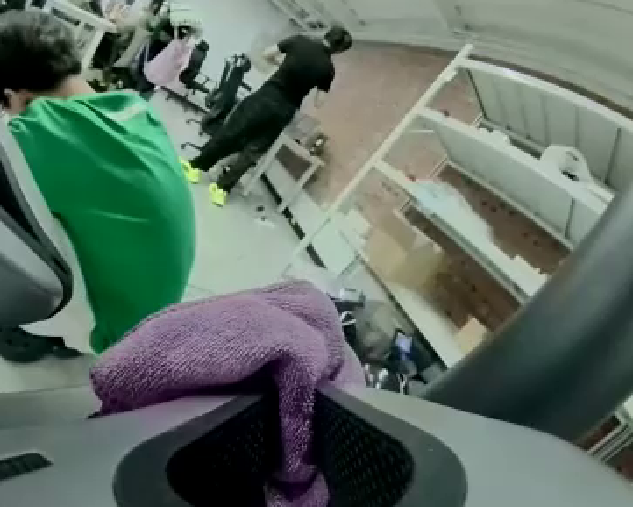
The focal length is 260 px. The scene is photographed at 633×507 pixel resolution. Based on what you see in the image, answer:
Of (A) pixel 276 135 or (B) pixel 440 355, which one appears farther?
(A) pixel 276 135

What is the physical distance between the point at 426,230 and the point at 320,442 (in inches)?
76.54

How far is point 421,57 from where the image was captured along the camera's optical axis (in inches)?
91.21

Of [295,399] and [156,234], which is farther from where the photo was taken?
[156,234]

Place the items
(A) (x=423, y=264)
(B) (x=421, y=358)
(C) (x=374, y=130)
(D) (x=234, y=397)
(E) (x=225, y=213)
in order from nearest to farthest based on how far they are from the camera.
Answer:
1. (D) (x=234, y=397)
2. (A) (x=423, y=264)
3. (B) (x=421, y=358)
4. (E) (x=225, y=213)
5. (C) (x=374, y=130)

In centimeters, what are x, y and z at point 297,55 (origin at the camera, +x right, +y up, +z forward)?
(-13.0, 147.8, 170.3)

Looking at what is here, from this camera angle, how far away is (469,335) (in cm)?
108.5

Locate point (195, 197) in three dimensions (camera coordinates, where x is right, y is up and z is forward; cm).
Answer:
(-92.9, 43.3, 190.3)

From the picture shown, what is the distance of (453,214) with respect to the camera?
1.155 metres

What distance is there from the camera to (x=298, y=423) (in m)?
0.091

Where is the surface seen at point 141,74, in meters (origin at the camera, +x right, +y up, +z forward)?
(-1.525, 1.581, 1.793)

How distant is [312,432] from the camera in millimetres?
92

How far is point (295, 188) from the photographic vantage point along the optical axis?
2.845 metres

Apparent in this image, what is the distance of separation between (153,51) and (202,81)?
2.690 metres

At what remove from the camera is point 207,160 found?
2.161 metres

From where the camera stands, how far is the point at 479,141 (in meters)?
1.137

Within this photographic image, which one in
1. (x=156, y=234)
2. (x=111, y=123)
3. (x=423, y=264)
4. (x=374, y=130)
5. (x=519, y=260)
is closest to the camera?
(x=111, y=123)

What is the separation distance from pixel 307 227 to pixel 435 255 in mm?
1683

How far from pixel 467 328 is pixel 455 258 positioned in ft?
2.268

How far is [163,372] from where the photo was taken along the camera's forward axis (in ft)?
0.280

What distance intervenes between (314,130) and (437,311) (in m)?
2.221

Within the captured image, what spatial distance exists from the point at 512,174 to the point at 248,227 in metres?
1.851

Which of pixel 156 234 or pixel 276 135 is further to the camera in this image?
pixel 276 135
